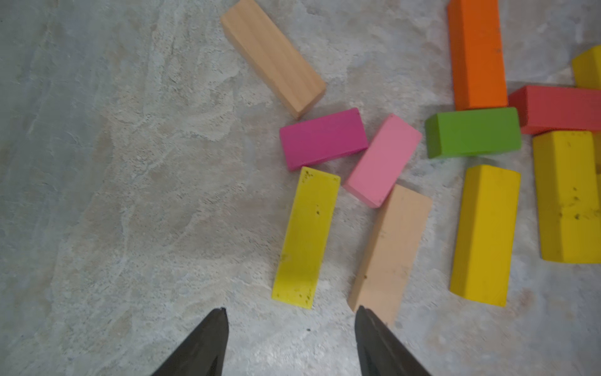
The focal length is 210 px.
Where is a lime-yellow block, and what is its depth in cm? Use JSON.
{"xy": [307, 237], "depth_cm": 14.0}
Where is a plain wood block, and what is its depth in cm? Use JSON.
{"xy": [390, 254], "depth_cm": 14.1}
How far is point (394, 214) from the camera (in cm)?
14.3
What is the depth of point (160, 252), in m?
0.150
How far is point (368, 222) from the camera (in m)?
0.156
